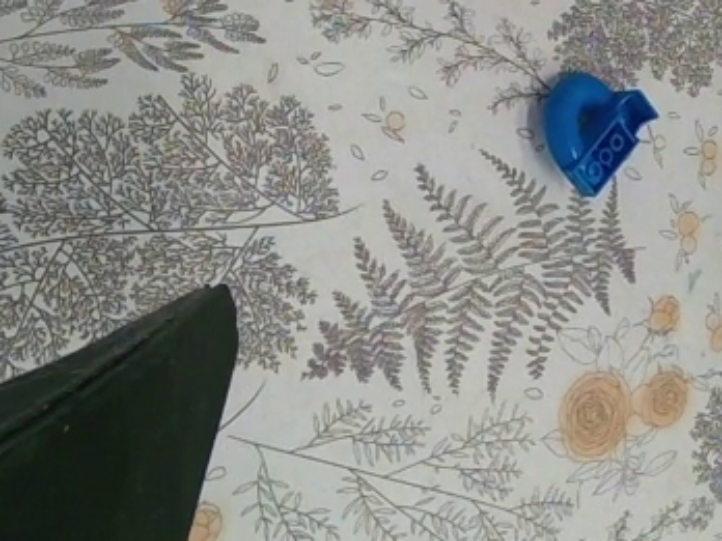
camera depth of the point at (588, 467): 391 mm
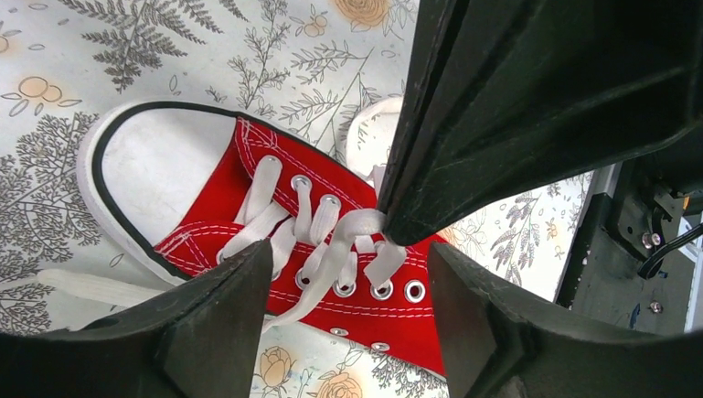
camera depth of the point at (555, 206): 300 mm
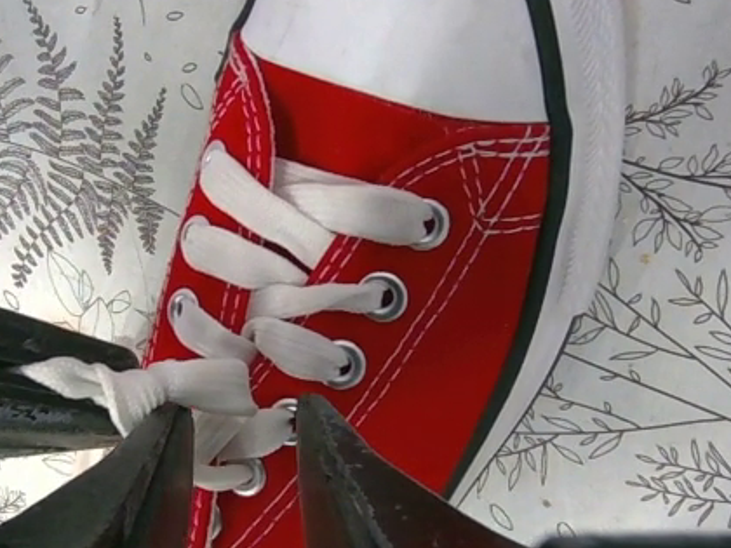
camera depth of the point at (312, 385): 151 mm
